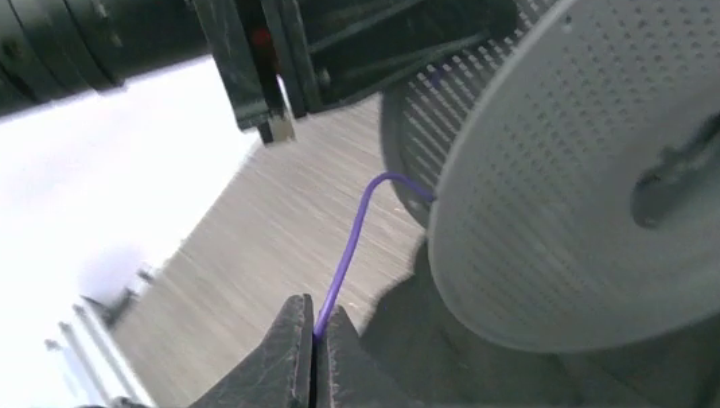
- Can you tell me which is farther away, the spot at (x=685, y=11) or the spot at (x=148, y=315)?
- The spot at (x=148, y=315)
- Check whether the distance from the camera to the spot at (x=281, y=294) exceeds 40 inches.
- No
- I'd like the distance from the camera to the spot at (x=216, y=179). In inches, please.
- Approx. 29.1 inches
- Quick one: the spot at (x=364, y=399) or the spot at (x=16, y=300), which is farther out from the camera?
- The spot at (x=16, y=300)
